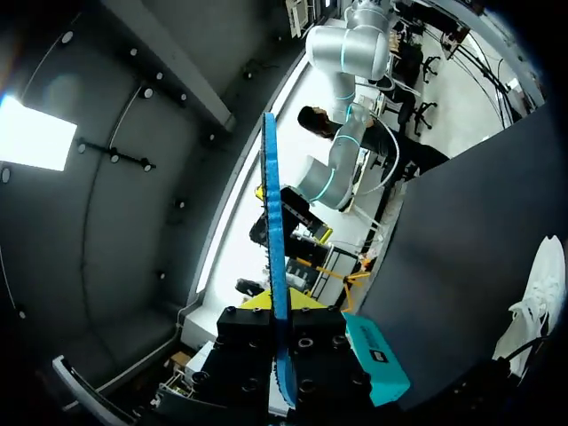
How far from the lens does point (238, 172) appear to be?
9.843 ft

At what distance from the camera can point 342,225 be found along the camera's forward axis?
307.2cm

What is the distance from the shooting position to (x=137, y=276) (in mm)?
2296

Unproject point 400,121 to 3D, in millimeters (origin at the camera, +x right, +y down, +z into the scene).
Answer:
(1841, -1499, 2197)

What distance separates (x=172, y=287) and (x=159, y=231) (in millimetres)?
1292

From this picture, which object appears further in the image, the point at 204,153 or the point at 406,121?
the point at 204,153

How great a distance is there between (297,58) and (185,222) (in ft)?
13.228

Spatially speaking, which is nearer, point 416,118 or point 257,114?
point 416,118

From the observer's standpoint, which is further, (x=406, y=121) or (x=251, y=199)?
(x=251, y=199)

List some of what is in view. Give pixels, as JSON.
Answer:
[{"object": "insole", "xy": [273, 266]}]

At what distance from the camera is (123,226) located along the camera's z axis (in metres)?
1.820

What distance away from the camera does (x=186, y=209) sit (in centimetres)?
308.3

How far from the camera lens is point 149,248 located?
2.475 m

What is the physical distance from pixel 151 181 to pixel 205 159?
1.189 meters

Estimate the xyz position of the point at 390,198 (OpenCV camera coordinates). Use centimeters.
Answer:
(191.9, -34.1, 289.9)

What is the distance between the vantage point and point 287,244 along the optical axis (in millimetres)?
2362

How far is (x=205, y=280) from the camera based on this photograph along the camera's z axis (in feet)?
10.358

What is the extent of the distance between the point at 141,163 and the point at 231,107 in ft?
6.765
